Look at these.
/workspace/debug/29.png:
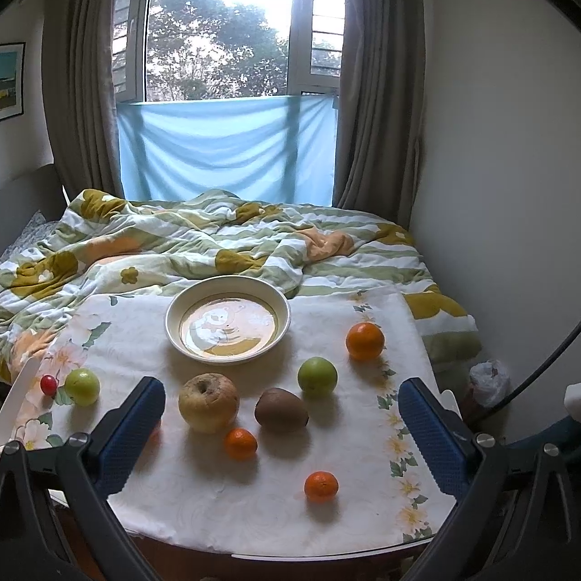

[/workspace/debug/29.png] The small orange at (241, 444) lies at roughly 27.0 centimeters from the camera.
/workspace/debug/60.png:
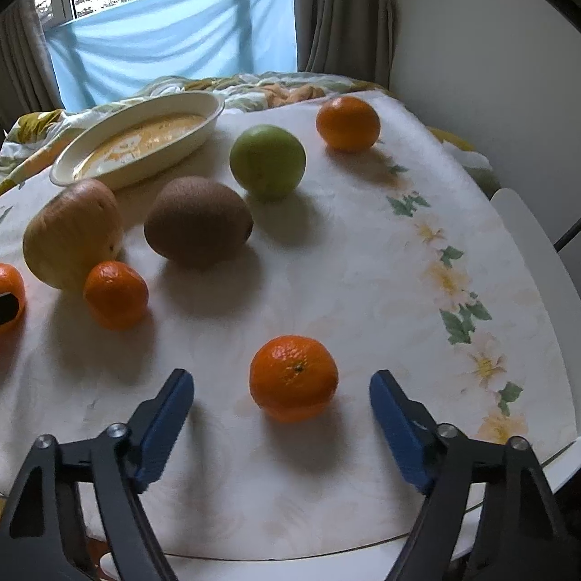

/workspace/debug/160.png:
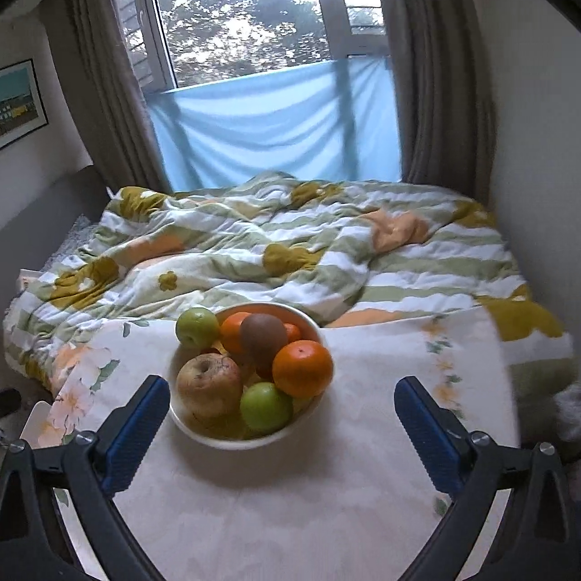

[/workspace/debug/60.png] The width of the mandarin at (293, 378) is 3.5 centimeters.
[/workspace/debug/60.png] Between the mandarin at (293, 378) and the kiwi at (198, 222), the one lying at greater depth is the kiwi.
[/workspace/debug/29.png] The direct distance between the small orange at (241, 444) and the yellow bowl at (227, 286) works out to 30.1 centimeters.
